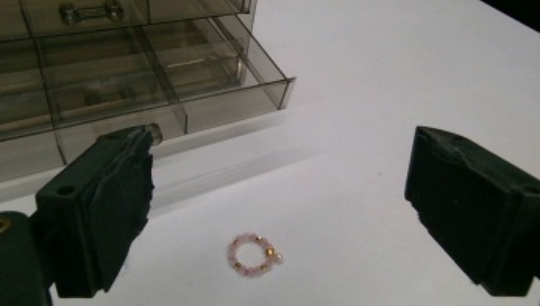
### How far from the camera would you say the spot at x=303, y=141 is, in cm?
The spot at x=303, y=141 sits about 28.0cm away.

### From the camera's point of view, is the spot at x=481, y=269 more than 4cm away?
Yes.

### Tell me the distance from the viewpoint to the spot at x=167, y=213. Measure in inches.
About 8.5in.

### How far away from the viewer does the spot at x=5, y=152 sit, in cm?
Its depth is about 15.9cm.

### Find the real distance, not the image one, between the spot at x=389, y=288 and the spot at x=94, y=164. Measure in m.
Approximately 0.191m.

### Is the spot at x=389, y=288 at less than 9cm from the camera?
No.

